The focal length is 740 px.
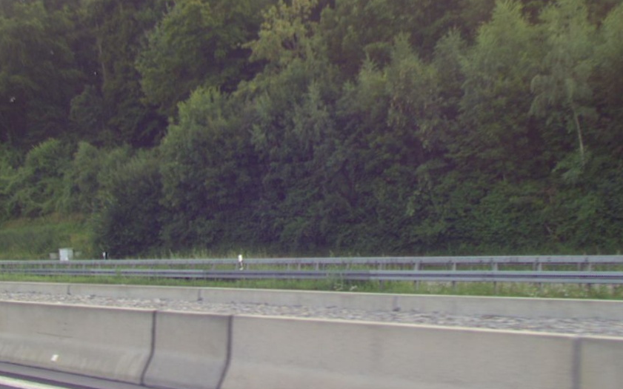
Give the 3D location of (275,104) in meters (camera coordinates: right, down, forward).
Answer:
(-2.57, -6.05, 51.70)

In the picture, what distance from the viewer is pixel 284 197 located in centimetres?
4998

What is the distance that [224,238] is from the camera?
52898 millimetres

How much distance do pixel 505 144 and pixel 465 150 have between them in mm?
2161

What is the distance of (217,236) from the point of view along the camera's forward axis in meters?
53.4

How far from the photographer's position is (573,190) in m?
39.3

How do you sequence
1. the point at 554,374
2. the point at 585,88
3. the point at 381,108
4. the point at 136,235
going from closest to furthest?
the point at 554,374, the point at 585,88, the point at 381,108, the point at 136,235

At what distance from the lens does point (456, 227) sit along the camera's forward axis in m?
42.0

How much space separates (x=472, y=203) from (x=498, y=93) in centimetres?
583

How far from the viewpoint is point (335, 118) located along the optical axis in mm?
47975

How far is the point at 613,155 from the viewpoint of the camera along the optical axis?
39447mm

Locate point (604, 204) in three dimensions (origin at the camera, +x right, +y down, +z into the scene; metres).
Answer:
(14.18, 0.51, 37.73)

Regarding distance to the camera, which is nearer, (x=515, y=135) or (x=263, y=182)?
(x=515, y=135)

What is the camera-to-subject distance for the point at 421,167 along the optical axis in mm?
44277

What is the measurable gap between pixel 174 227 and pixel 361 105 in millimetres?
17366

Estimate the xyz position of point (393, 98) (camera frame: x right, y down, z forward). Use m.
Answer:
(4.49, -5.14, 42.58)

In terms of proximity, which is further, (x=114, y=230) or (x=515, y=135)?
(x=114, y=230)

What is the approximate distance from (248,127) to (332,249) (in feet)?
32.0

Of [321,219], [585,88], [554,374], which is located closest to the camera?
[554,374]

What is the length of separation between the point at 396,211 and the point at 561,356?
38400 millimetres

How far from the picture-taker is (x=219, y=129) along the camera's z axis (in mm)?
50890

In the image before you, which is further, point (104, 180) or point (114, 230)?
point (104, 180)

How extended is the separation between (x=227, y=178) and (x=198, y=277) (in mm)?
20203
